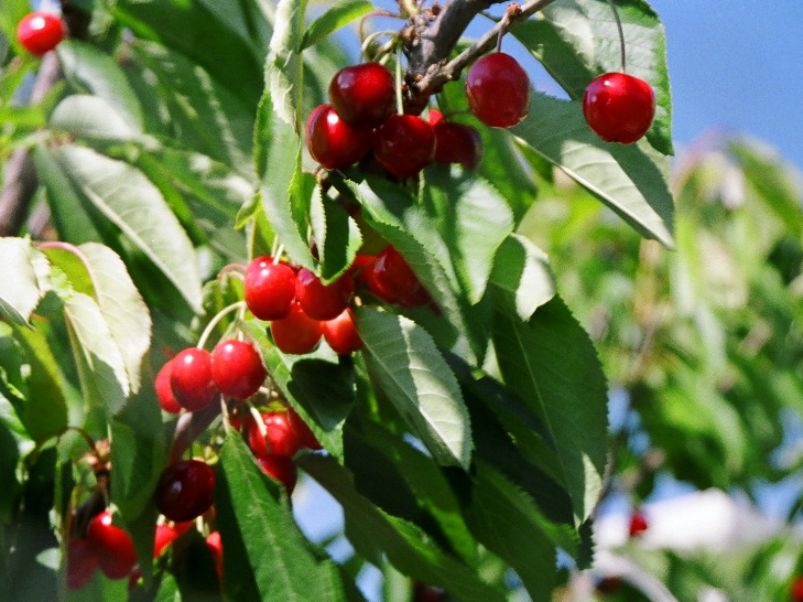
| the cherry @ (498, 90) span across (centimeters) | 2 |
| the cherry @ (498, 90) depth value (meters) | 0.48 |
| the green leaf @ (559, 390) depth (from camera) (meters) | 0.49 |
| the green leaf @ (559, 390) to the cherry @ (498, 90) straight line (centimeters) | 9 |
